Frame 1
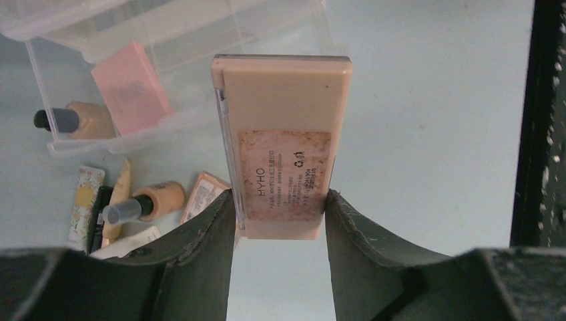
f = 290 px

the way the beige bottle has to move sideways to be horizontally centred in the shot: right.
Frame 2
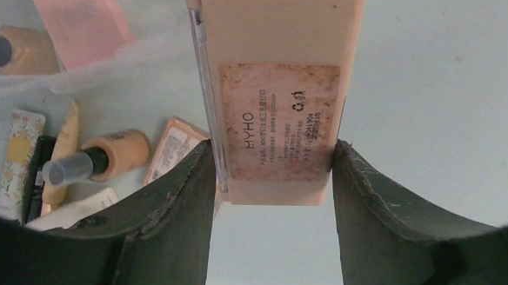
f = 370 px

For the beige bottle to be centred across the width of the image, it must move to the right.
